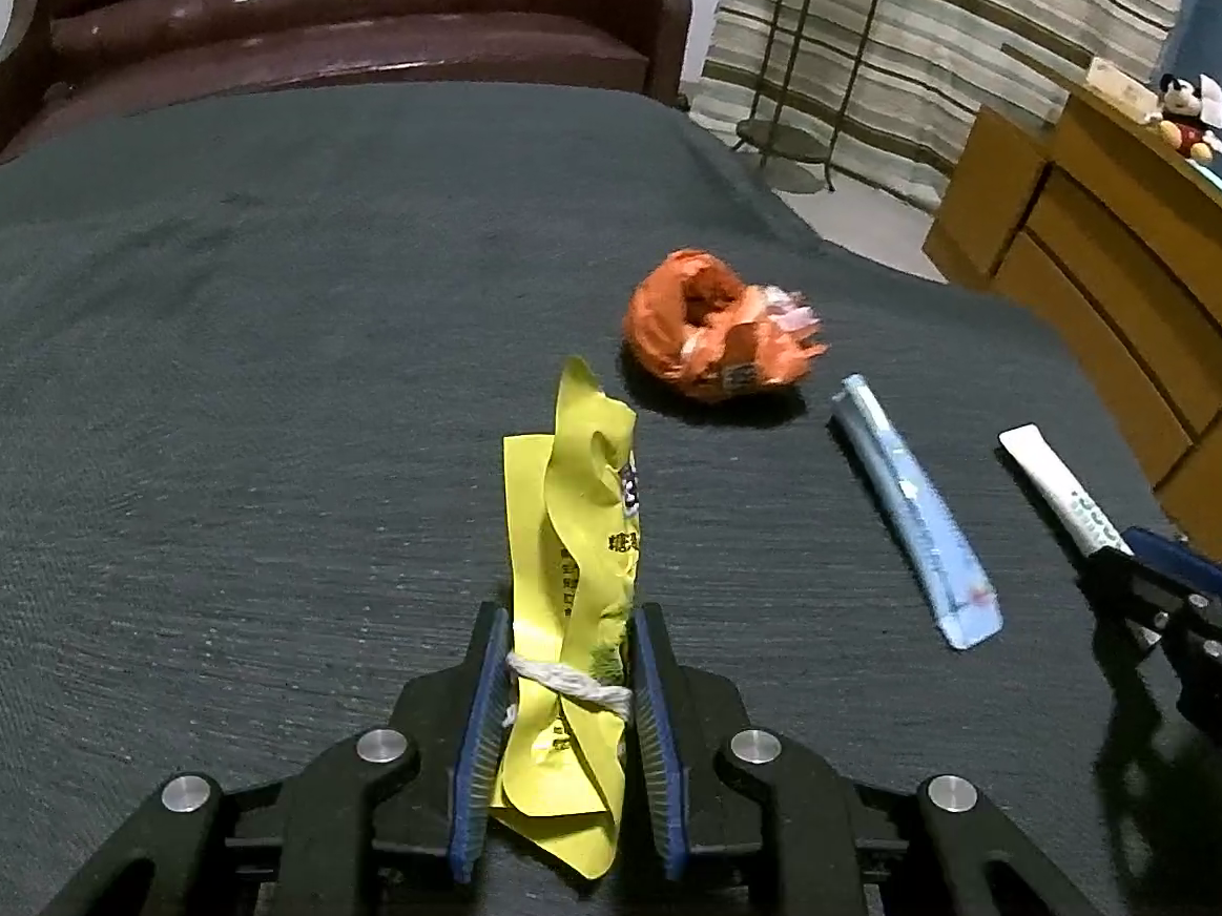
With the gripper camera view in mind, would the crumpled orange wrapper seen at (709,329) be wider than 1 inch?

yes

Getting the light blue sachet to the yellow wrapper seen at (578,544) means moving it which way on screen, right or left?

left

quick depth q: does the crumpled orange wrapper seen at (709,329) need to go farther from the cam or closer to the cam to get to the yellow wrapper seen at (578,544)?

closer

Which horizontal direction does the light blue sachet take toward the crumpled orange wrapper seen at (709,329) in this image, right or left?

left

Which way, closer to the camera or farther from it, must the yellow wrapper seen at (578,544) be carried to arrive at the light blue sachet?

farther

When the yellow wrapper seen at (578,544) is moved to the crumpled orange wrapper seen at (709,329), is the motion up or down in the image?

up

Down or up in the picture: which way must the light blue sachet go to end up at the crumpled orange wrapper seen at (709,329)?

up

